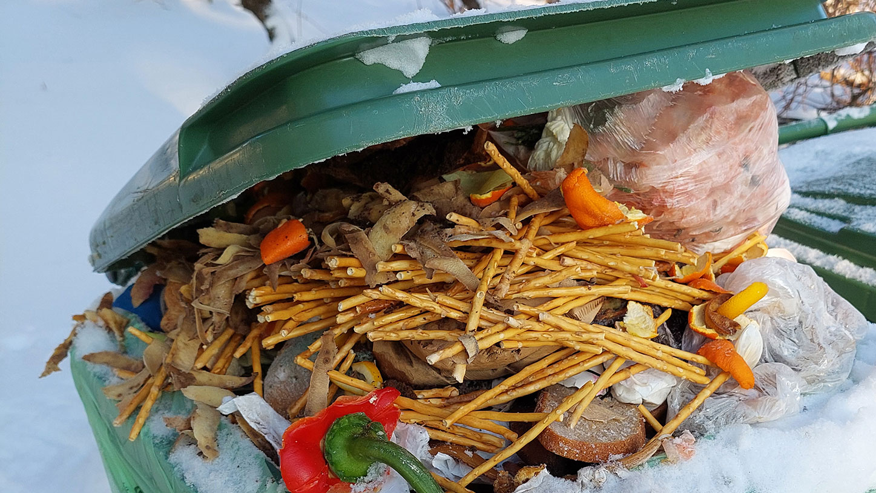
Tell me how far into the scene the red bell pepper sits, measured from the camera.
approx. 18.1 in
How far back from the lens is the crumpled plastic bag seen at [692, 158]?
approx. 22.2 in
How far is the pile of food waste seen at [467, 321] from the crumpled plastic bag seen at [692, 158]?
approx. 7.3 in
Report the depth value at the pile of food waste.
approx. 20.0 in
